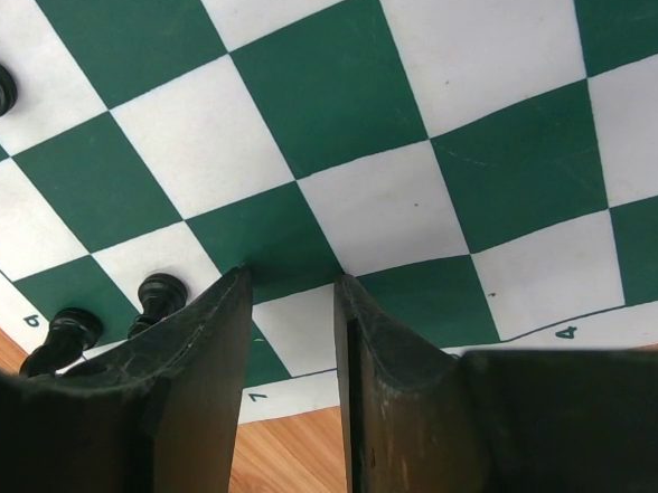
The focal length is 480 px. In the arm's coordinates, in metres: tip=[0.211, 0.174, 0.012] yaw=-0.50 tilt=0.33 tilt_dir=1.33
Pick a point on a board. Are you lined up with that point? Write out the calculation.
Board: pixel (477, 130)
Spot straight below the gripper: (291, 277)
Offset right in the picture ≈ 0.047 m
Offset up in the picture ≈ 0.051 m
Picture right, in the arm's axes = (cos(yaw), sin(yaw)) = (cos(-0.50), sin(-0.50)) = (0.878, -0.479)
Picture up, in the arm's axes = (-sin(yaw), cos(yaw)) = (0.479, 0.878)
Move = offset right · picture right + offset up · picture up = 0.047 · (0.878, -0.479) + 0.051 · (0.479, 0.878) = (0.066, 0.022) m
Goal = tip + move = (0.211, 0.174) + (0.066, 0.022) = (0.277, 0.196) m
Length of the move = √(0.066² + 0.022²) = 0.070 m
Lined up (within 0.02 m)? 0.070 ≥ 0.02, so no
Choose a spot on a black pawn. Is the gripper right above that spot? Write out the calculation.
Black pawn: pixel (75, 330)
Spot straight below the gripper: (291, 277)
Offset right in the picture ≈ -0.076 m
Offset up in the picture ≈ -0.024 m
Picture right, in the arm's axes = (cos(yaw), sin(yaw)) = (cos(-0.50), sin(-0.50)) = (0.878, -0.479)
Picture up, in the arm's axes = (-sin(yaw), cos(yaw)) = (0.479, 0.878)
Move = offset right · picture right + offset up · picture up = -0.076 · (0.878, -0.479) + (-0.024) · (0.479, 0.878) = (-0.078, 0.015) m
Goal = tip + move = (0.211, 0.174) + (-0.078, 0.015) = (0.133, 0.189) m
Length of the move = √((-0.078)² + 0.015²) = 0.079 m
Lined up (within 0.02 m)? 0.079 ≥ 0.02, so no
